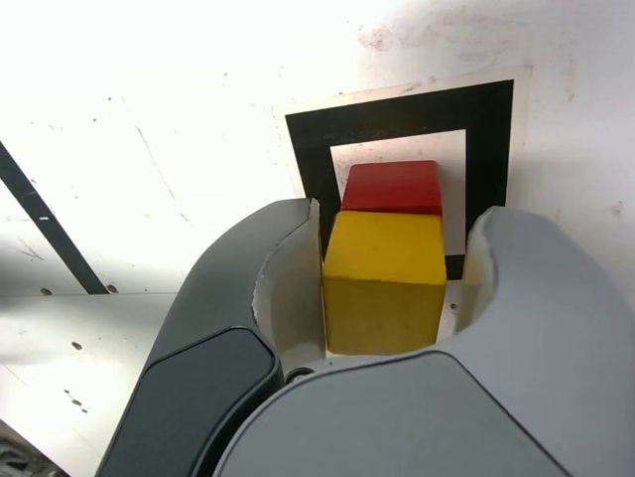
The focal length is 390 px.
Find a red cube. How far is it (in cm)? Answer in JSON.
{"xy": [400, 188], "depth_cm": 16.4}
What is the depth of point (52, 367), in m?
0.38
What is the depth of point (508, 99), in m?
0.16
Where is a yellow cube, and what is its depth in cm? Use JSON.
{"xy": [384, 263], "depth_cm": 12.8}
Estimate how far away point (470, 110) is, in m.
0.16
